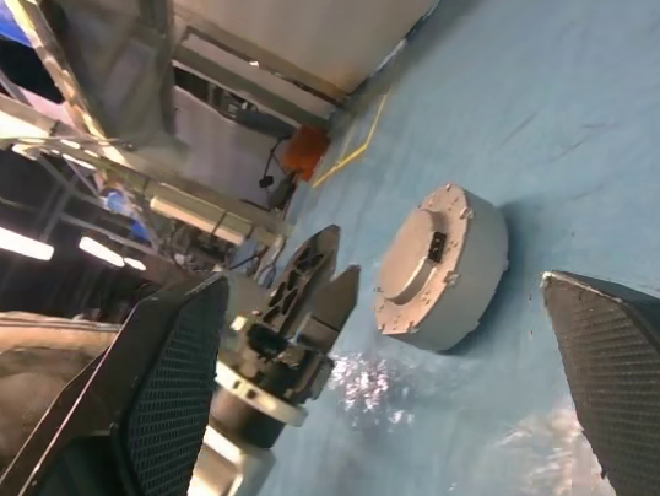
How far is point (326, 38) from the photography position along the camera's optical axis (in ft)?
2.731

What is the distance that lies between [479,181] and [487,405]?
166mm

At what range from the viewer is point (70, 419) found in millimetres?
60

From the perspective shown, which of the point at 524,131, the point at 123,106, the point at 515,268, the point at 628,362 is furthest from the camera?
the point at 123,106

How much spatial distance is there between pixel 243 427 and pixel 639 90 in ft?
0.853

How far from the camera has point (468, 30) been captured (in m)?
0.498

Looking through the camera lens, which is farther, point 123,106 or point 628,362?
point 123,106

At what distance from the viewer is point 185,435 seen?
0.261 feet

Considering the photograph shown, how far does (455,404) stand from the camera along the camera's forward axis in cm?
25.6

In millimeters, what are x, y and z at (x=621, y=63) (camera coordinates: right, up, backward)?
(152, 96, -247)

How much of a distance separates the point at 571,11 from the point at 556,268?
19.9cm

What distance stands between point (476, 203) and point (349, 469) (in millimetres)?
202

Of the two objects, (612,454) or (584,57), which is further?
(584,57)

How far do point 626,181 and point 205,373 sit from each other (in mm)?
202

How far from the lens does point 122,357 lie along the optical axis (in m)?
0.068

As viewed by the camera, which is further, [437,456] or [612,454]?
[437,456]

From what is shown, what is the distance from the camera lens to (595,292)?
8.5cm

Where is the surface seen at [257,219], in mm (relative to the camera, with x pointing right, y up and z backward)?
(-156, 61, -1034)

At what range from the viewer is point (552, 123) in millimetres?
283

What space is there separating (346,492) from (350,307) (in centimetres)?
12.7

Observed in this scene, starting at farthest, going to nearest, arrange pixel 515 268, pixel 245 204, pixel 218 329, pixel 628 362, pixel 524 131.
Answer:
pixel 245 204, pixel 524 131, pixel 515 268, pixel 218 329, pixel 628 362

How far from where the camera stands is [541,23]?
35.1cm

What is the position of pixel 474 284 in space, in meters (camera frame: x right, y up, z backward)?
(0.074, -0.019, -0.248)
